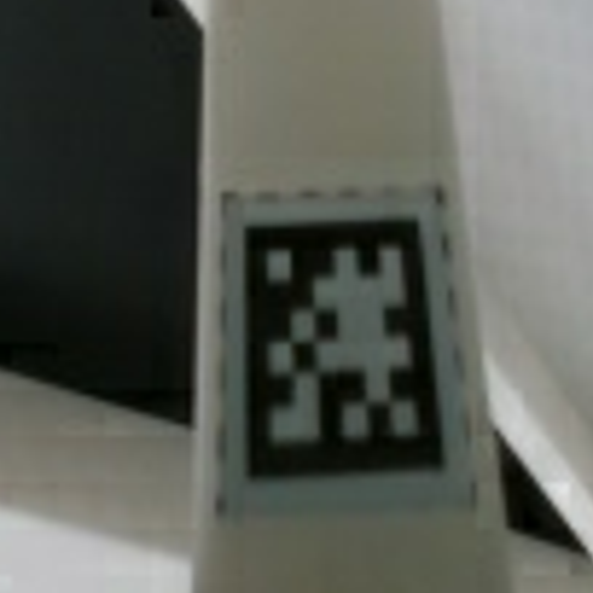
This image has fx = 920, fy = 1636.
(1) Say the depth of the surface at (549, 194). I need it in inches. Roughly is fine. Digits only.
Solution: 9
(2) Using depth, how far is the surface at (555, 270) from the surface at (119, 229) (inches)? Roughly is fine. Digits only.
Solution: 4
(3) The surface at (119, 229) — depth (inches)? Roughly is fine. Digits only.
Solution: 9
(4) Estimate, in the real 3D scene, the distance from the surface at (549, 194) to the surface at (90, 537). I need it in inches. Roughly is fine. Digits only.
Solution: 5
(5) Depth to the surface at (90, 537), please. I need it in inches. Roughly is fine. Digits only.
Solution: 9
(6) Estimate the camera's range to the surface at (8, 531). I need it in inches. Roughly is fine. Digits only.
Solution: 8
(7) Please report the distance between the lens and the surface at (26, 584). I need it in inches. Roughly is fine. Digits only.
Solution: 9
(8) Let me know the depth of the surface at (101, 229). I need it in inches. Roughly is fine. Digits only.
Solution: 9
